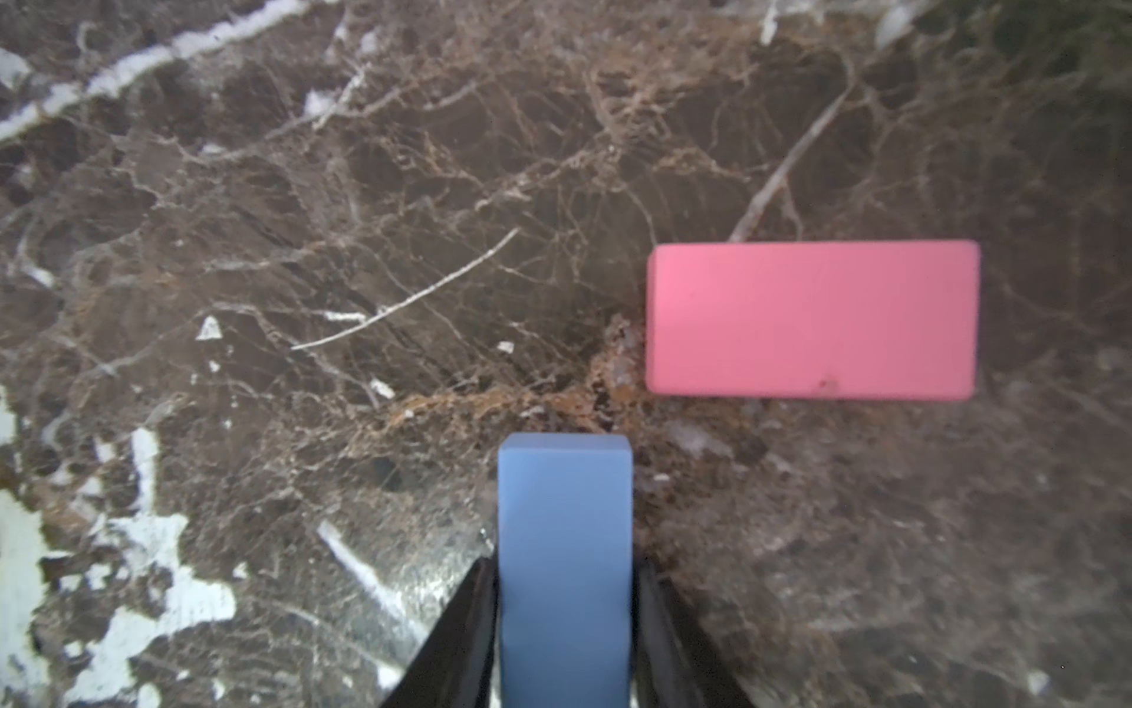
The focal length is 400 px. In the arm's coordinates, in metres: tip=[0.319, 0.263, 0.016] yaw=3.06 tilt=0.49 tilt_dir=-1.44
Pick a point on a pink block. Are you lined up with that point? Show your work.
Pink block: at (784, 320)
Where the gripper would land: (564, 581)
Offset right in the picture ≈ 0.046 m
Offset up in the picture ≈ 0.057 m
Picture right, in the arm's axes = (cos(yaw), sin(yaw)) = (cos(3.06), sin(3.06)) = (-0.997, 0.082)
Picture up, in the arm's axes = (-sin(yaw), cos(yaw)) = (-0.082, -0.997)
Move = offset right · picture right + offset up · picture up = 0.046 · (-0.997, 0.082) + 0.057 · (-0.082, -0.997) = (-0.051, -0.053) m
Goal = tip + move = (0.319, 0.263) + (-0.051, -0.053) = (0.268, 0.210) m
Length of the move = √((-0.051)² + (-0.053)²) = 0.074 m
Lined up (within 0.02 m)? 0.074 ≥ 0.02, so no
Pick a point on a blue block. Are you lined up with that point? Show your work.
Blue block: at (563, 475)
Where the gripper would land: (564, 581)
Offset right in the picture ≈ 0.002 m
Offset up in the picture ≈ 0.027 m
Picture right, in the arm's axes = (cos(yaw), sin(yaw)) = (cos(3.06), sin(3.06)) = (-0.997, 0.082)
Picture up, in the arm's axes = (-sin(yaw), cos(yaw)) = (-0.082, -0.997)
Move = offset right · picture right + offset up · picture up = 0.002 · (-0.997, 0.082) + 0.027 · (-0.082, -0.997) = (-0.004, -0.027) m
Goal = tip + move = (0.319, 0.263) + (-0.004, -0.027) = (0.315, 0.236) m
Length of the move = √((-0.004)² + (-0.027)²) = 0.027 m
Lined up (within 0.02 m)? 0.027 ≥ 0.02, so no
